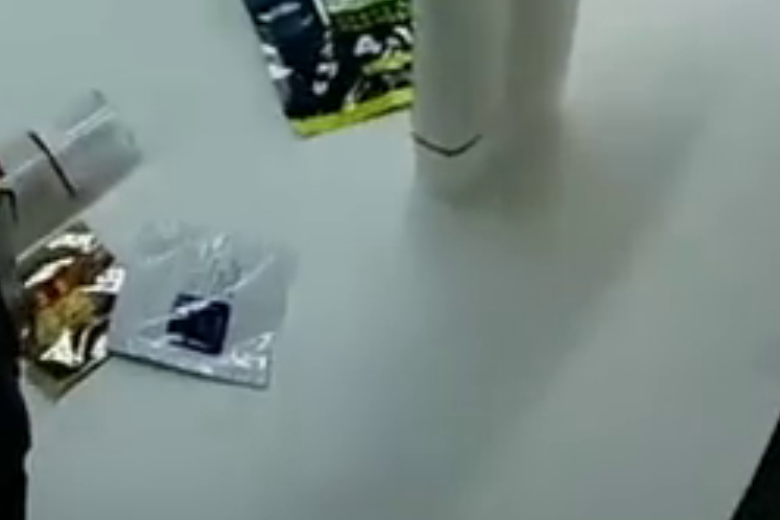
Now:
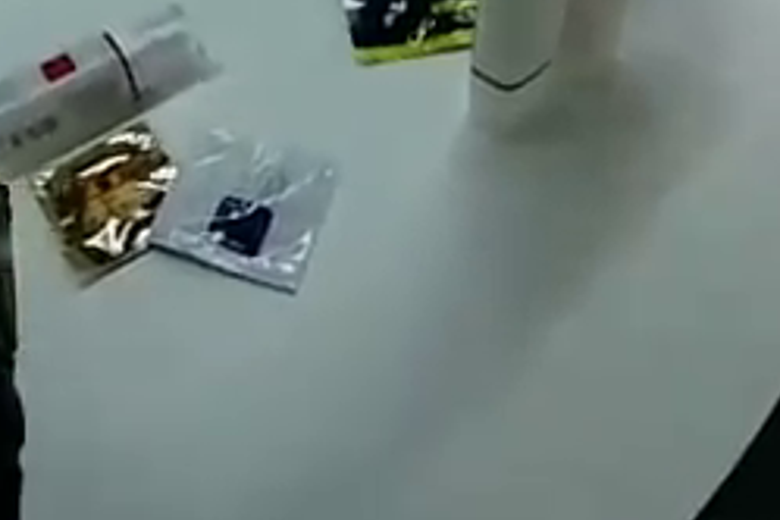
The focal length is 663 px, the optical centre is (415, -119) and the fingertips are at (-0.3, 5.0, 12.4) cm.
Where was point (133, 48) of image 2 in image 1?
[60, 146]
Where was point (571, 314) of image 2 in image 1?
[551, 389]
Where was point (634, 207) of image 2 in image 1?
[599, 261]
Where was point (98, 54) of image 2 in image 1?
[26, 156]
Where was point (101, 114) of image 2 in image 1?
[38, 217]
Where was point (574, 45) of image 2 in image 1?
[518, 104]
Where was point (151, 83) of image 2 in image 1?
[84, 180]
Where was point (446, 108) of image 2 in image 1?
[391, 178]
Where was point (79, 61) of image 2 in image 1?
[7, 165]
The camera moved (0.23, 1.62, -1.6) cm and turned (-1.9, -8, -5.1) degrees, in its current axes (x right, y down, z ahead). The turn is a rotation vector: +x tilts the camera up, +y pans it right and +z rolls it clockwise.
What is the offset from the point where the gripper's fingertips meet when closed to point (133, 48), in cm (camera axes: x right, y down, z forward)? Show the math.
Same point in image 1: (60, 146)
Lens distortion: too large to triangulate
Estimated depth ≈ 28.0 cm
Right of the camera ≈ -13.1 cm
Down from the camera ≈ 7.7 cm
From the fingertips = (right, down, depth) − fingertips = (-13.1, 7.7, 28.0) − (-0.3, 5.0, 12.4) = (-12.8, 2.7, 15.6) cm
Between the fingers? no
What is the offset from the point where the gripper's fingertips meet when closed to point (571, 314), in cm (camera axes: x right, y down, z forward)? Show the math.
Same point in image 1: (551, 389)
Lens distortion: too large to triangulate
Estimated depth ≈ 19.6 cm
Right of the camera ≈ 5.6 cm
Down from the camera ≈ 15.6 cm
From the fingertips = (right, down, depth) − fingertips = (5.6, 15.6, 19.6) − (-0.3, 5.0, 12.4) = (5.9, 10.6, 7.2) cm
Between the fingers? no
